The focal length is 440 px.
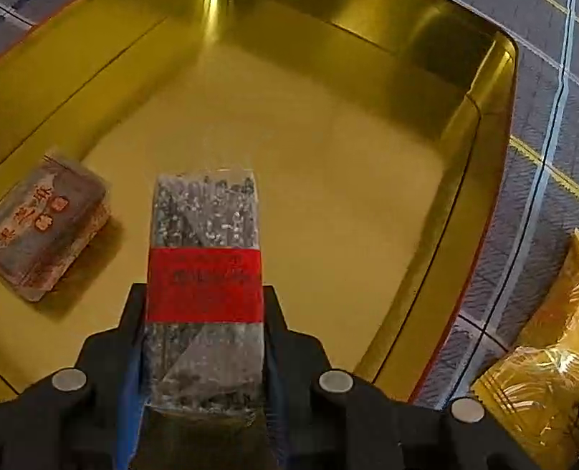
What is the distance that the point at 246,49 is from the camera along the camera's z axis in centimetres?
21.3

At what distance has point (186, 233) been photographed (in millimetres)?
104

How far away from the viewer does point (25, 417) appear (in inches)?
2.42

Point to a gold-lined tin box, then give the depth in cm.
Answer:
[424, 29], 20.1 cm

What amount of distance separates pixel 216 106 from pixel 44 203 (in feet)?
0.304

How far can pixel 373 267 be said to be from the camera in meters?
0.171

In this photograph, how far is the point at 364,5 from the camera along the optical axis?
0.207 meters

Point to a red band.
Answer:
[206, 258]

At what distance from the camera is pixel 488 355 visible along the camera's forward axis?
0.161 metres

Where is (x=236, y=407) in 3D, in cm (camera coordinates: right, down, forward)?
(-1.0, 3.8, 9.1)

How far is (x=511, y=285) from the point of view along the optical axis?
176 millimetres

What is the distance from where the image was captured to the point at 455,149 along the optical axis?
20.3 centimetres

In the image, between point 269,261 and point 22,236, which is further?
point 269,261

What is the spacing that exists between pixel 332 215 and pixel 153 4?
0.451ft

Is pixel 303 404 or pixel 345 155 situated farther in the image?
pixel 345 155

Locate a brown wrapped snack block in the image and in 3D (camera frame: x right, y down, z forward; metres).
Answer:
(41, 233), at (-0.081, 0.001, 0.129)

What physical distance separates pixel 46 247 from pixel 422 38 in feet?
0.654

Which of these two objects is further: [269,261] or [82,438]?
[269,261]

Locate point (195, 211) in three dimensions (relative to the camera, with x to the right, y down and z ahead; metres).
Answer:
(-0.023, -0.006, 0.107)
